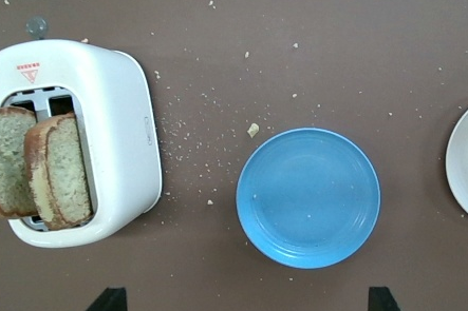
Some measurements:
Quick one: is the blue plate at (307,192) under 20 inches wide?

Yes

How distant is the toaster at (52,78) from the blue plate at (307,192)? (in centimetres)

Around 34.7 centimetres.

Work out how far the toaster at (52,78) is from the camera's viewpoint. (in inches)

I'd estimate 16.4 inches.

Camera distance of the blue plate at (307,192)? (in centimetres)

58.0 centimetres.

